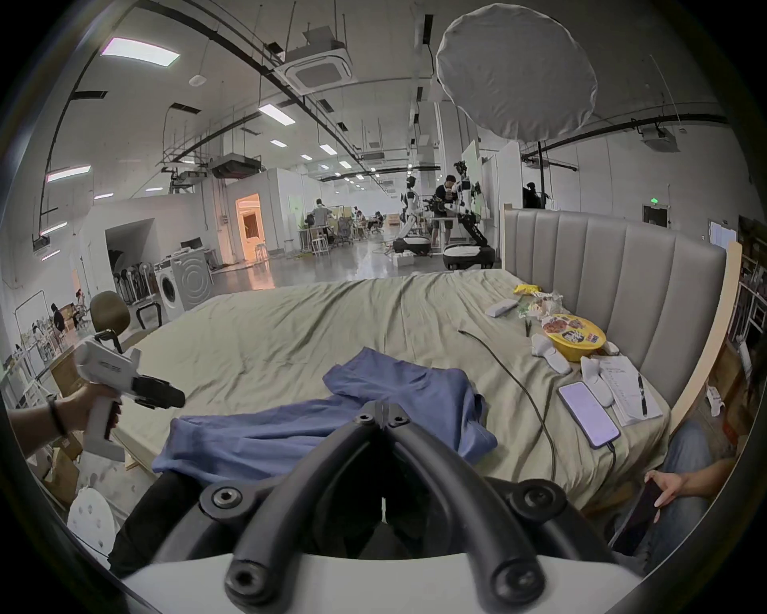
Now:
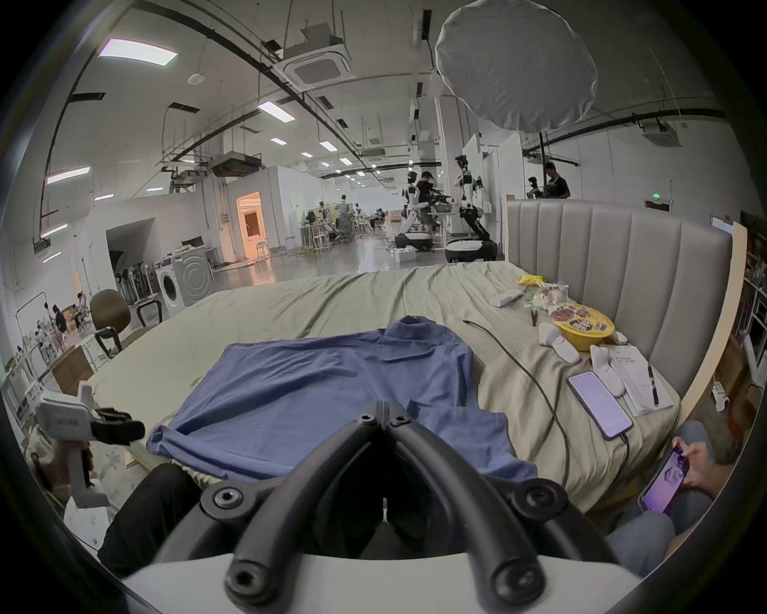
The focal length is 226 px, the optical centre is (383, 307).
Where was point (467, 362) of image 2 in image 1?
[461, 373]
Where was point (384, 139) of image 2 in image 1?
[384, 143]
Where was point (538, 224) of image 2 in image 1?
[534, 234]
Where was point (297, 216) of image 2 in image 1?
[296, 219]
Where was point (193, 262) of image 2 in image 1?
[192, 264]
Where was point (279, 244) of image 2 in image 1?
[278, 246]
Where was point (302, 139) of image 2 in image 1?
[302, 142]
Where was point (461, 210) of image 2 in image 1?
[460, 216]
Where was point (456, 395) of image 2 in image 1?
[449, 405]
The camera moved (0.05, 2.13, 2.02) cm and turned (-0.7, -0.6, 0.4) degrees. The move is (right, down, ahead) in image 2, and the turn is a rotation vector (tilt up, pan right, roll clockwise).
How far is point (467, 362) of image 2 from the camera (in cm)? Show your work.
Same point in image 1: (461, 373)
Lens distortion: small
Without the rotation = (461, 373) rotated by (0.7, 0.6, -0.4) degrees = (464, 370)
Disparity in y = 370 - 362 = 8 px, too small to triangulate
Depth by eye ≈ 41.4 cm
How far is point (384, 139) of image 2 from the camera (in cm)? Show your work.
Same point in image 1: (384, 143)
Lens distortion: too large to triangulate
Depth by eye ≈ 637.6 cm
